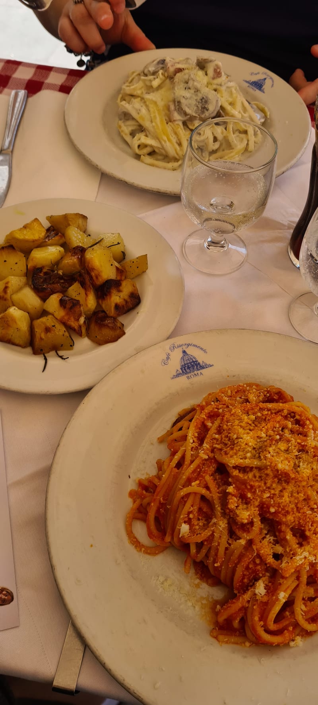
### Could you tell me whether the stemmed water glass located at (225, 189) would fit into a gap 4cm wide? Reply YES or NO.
NO

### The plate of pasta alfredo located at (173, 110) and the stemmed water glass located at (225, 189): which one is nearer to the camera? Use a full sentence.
Between the plate of pasta alfredo located at (173, 110) and the stemmed water glass located at (225, 189), the one closer to the camera is the stemmed water glass.

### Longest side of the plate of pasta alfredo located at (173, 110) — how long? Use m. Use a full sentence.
The length of the plate of pasta alfredo located at (173, 110) is about 0.262m.

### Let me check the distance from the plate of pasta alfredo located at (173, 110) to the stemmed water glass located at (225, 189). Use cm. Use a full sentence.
The plate of pasta alfredo located at (173, 110) and the stemmed water glass located at (225, 189) sit about 15.2cm from each other.

